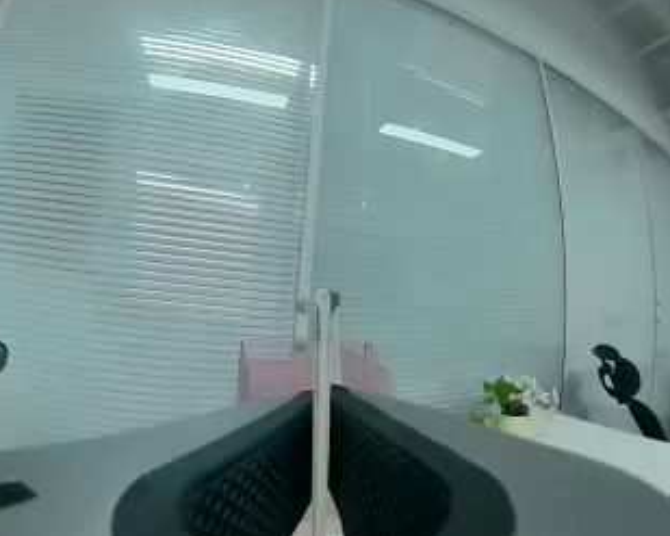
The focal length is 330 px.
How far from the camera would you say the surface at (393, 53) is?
97.3 centimeters from the camera.
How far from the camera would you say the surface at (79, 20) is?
62.1 centimeters from the camera.
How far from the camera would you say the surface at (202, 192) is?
76.1 centimeters from the camera.
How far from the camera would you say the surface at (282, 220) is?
83.0 centimeters from the camera.
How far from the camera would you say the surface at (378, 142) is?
93.5 centimeters from the camera.
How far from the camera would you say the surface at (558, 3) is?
145.4 centimeters from the camera.
